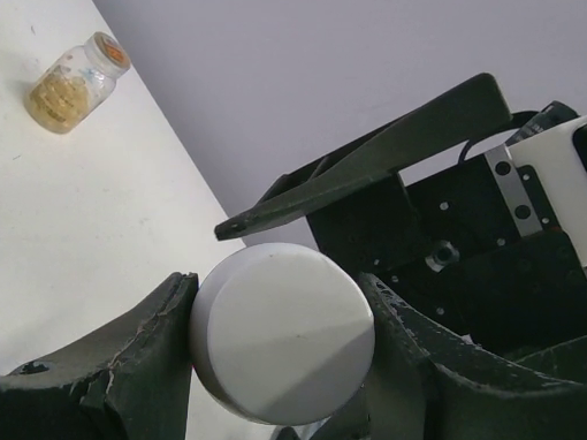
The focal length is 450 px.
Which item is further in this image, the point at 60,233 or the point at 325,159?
the point at 60,233

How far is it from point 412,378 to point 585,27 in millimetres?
604

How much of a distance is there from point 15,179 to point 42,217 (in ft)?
0.119

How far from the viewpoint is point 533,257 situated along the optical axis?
0.183m

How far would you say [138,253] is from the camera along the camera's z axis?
433 mm

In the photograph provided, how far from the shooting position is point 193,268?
501 millimetres

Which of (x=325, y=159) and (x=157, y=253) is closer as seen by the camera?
(x=325, y=159)

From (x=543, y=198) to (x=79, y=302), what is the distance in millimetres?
319

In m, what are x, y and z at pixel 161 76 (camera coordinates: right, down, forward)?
(-0.196, -0.213, 0.666)

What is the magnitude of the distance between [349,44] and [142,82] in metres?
0.289

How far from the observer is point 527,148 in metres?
0.193

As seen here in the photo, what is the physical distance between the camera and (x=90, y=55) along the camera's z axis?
1.257ft

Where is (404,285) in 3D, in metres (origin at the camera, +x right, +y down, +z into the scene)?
(0.051, 0.030, 0.208)

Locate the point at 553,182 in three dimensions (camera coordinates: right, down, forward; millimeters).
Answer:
(108, -16, 190)

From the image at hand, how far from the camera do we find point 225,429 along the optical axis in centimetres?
40.8

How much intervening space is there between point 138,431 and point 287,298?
1.64 inches

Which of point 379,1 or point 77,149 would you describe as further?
point 379,1

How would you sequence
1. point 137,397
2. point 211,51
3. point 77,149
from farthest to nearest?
point 211,51 → point 77,149 → point 137,397

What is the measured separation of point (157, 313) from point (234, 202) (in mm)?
582

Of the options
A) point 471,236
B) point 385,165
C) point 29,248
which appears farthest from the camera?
point 29,248

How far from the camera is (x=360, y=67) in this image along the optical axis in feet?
1.985

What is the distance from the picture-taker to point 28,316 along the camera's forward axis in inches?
11.84

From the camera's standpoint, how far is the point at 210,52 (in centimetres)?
64.4
